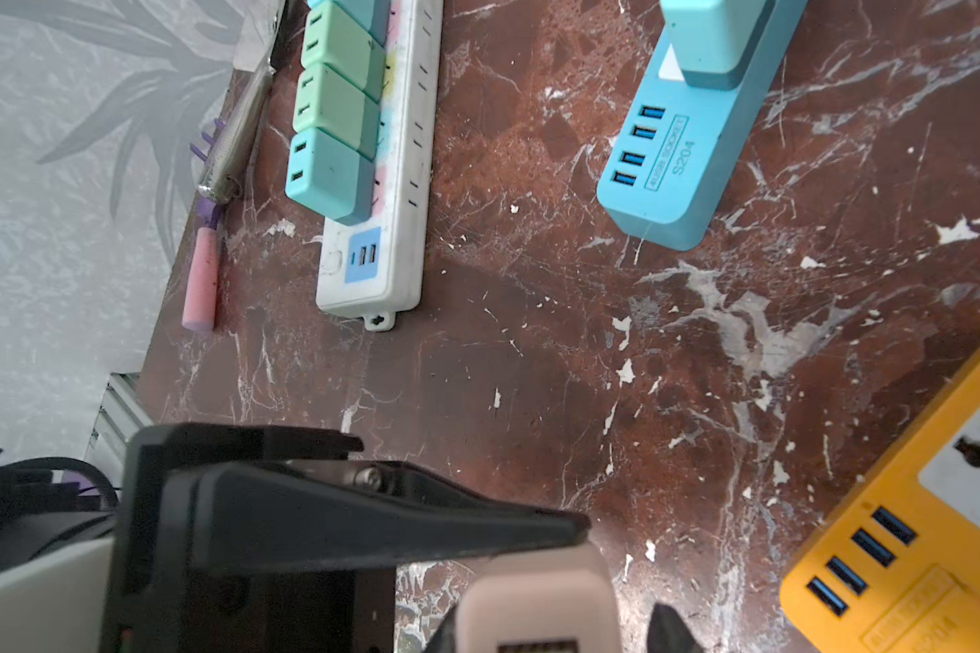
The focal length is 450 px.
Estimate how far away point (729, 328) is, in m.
0.213
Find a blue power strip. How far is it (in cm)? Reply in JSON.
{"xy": [663, 182], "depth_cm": 20.7}
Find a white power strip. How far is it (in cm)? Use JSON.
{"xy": [365, 290], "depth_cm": 30.3}
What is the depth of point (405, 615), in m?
0.285
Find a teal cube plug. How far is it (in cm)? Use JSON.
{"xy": [329, 174], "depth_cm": 28.4}
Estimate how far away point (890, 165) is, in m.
0.190
